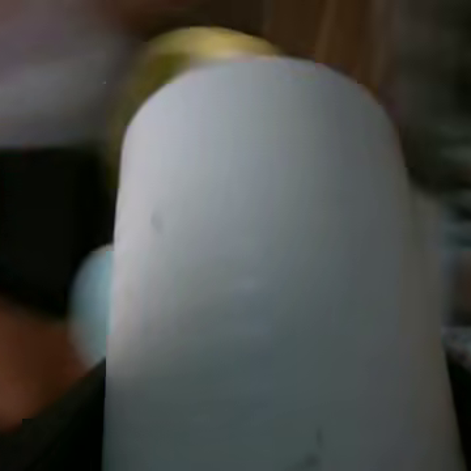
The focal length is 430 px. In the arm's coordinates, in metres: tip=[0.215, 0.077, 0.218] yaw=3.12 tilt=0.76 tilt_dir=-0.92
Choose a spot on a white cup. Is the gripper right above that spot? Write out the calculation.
White cup: at (274, 262)
Going straight down, the gripper lands at: (268, 389)
Gap right in the image ≈ 0.014 m
Gap up in the image ≈ 0.026 m
Image right, in the arm's axes = (cos(yaw), sin(yaw)) = (cos(3.12), sin(3.12)) = (-1.000, 0.022)
Image up, in the arm's axes = (-sin(yaw), cos(yaw)) = (-0.022, -1.000)
Move = gap right × image right + gap up × image up = 0.014 × (-1.000, 0.022) + 0.026 × (-0.022, -1.000) = (-0.015, -0.026) m
Target = tip + move = (0.215, 0.077) + (-0.015, -0.026) = (0.200, 0.051) m
Length of the move = √((-0.015)² + (-0.026)²) = 0.030 m
Lined up (within 0.02 m)? 0.030 ≥ 0.02, so no
